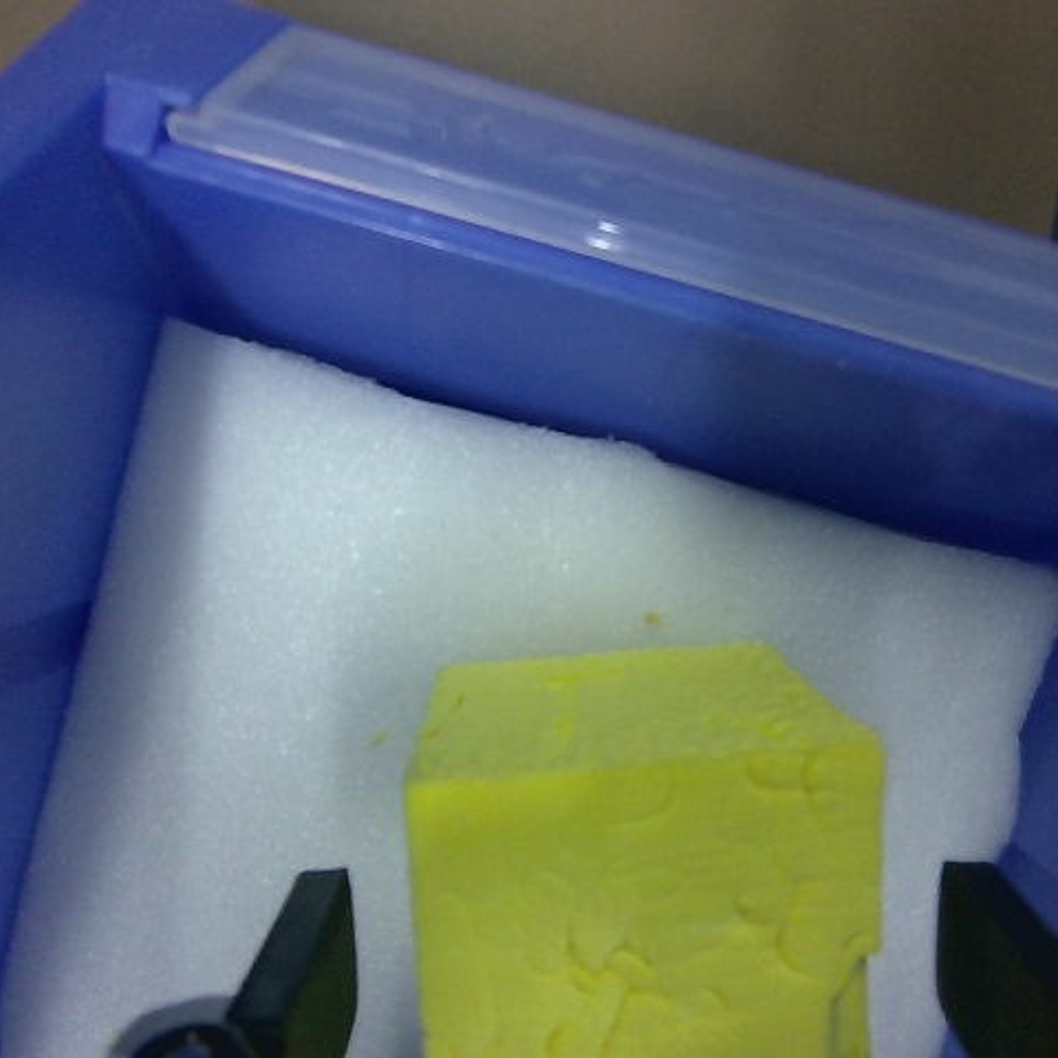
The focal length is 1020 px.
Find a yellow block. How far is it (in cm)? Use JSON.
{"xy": [644, 827], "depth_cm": 12.5}
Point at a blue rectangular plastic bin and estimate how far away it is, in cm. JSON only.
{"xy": [488, 247], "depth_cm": 14.1}
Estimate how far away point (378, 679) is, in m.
0.18
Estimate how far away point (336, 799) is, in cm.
18.1
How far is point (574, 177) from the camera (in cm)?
14.7
